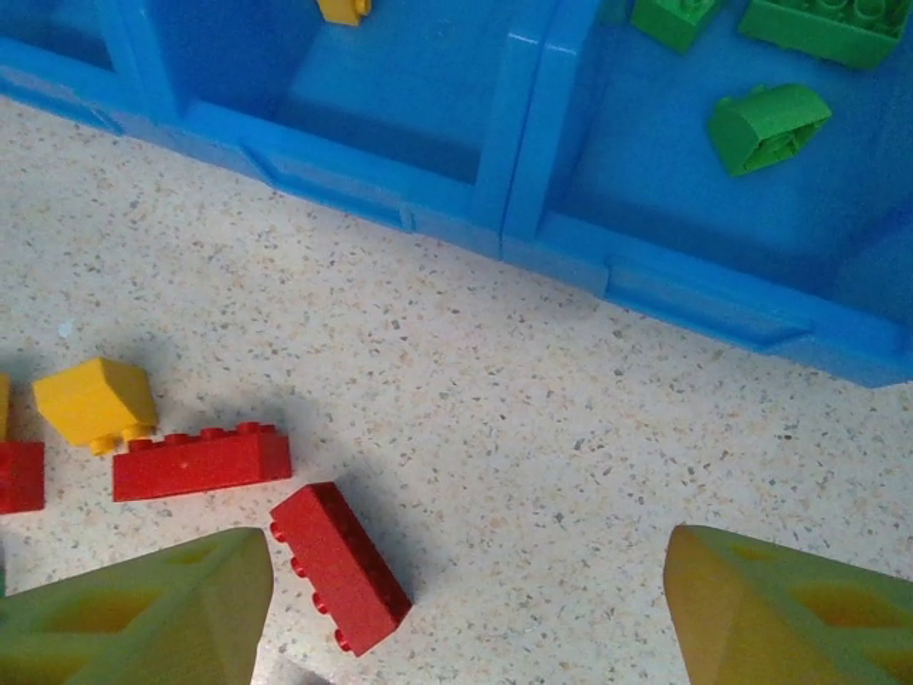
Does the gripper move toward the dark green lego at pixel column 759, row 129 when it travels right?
Yes

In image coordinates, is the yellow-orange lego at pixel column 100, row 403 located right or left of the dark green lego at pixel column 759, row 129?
Left

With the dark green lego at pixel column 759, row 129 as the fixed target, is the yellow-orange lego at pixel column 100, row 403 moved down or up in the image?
Up

